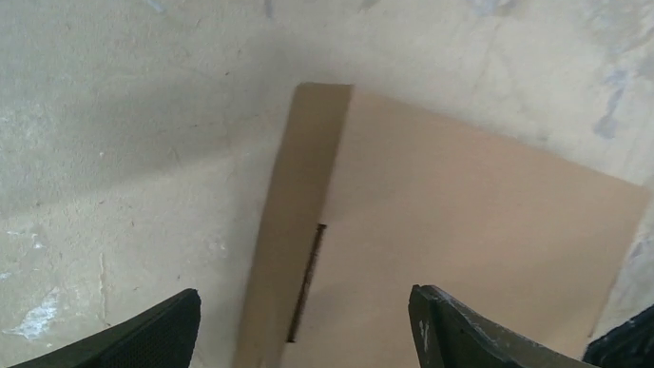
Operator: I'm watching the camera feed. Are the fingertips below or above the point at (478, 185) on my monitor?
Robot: Below.
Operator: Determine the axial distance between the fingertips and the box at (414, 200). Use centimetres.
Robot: Approximately 5.9cm.
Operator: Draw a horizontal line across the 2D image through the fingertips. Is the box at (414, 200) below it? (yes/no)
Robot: No.
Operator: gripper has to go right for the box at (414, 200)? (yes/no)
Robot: yes
